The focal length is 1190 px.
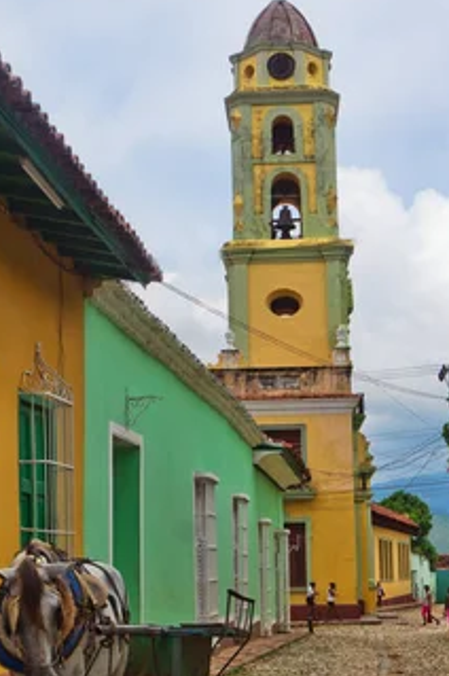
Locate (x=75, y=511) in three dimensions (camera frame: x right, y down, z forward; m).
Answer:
(-1.14, 1.33, 9.03)

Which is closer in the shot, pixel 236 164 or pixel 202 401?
pixel 202 401

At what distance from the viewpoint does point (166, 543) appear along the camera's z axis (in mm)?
12993

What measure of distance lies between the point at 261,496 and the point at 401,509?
3996 centimetres

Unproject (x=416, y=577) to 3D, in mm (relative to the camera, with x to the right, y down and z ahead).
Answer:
(9065, 11321, 55888)

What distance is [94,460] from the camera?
9773mm

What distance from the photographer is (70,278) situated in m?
9.53

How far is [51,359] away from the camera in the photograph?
8922 mm

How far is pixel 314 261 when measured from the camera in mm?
31460

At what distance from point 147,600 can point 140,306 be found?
10.1 ft

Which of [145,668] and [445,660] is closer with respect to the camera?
[145,668]

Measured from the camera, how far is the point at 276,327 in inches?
1241

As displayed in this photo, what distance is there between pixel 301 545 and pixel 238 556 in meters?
12.3

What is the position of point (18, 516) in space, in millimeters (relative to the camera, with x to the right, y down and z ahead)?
(-1403, 1209, 8045)

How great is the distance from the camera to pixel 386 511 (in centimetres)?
3953

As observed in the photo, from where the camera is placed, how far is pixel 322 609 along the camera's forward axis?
3019 centimetres

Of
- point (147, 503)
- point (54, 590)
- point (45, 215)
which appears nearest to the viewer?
point (54, 590)

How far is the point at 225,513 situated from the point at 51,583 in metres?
13.6

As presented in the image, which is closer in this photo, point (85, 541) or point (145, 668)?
point (145, 668)

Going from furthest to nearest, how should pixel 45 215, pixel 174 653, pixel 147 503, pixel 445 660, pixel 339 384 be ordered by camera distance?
pixel 339 384, pixel 445 660, pixel 147 503, pixel 45 215, pixel 174 653

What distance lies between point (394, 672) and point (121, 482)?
416cm

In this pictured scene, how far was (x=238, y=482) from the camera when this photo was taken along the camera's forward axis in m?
19.1

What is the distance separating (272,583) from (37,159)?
17.9 m
